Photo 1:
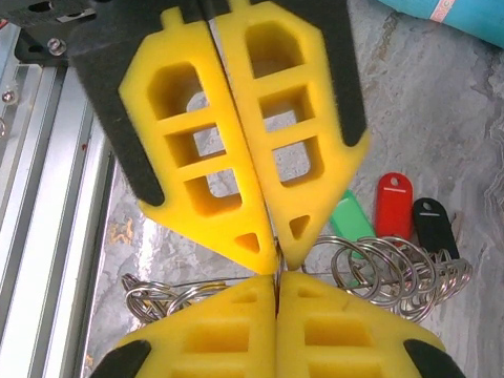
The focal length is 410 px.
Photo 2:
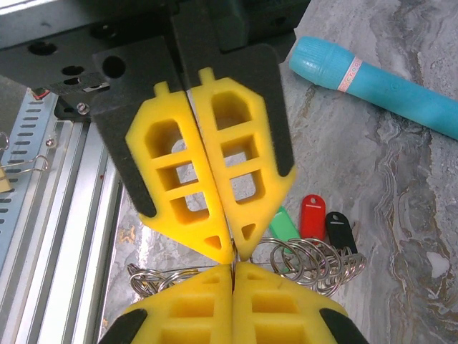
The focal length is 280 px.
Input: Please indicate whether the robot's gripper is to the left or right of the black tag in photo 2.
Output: left
